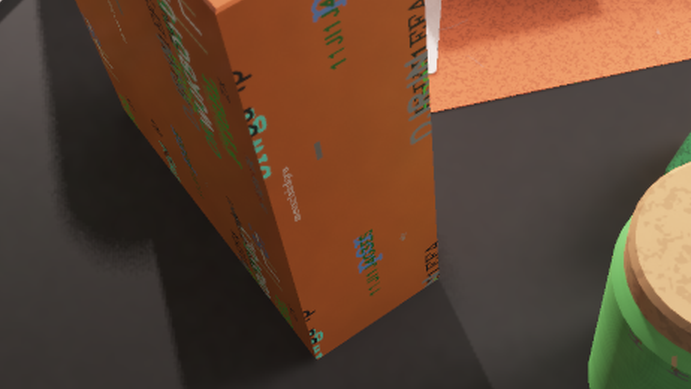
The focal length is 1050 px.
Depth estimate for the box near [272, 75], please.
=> Approx. 28.5 centimetres.
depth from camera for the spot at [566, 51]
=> Approx. 49.4 centimetres.
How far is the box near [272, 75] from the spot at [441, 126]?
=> Approx. 20.3 centimetres.
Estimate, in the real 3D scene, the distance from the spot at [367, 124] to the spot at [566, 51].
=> Approx. 19.9 centimetres.
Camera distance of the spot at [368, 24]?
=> Approx. 29.4 centimetres.
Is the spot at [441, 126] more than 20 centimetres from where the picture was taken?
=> Yes.
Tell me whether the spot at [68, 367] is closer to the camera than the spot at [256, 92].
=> No.
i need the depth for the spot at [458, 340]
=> Approx. 41.6 centimetres.
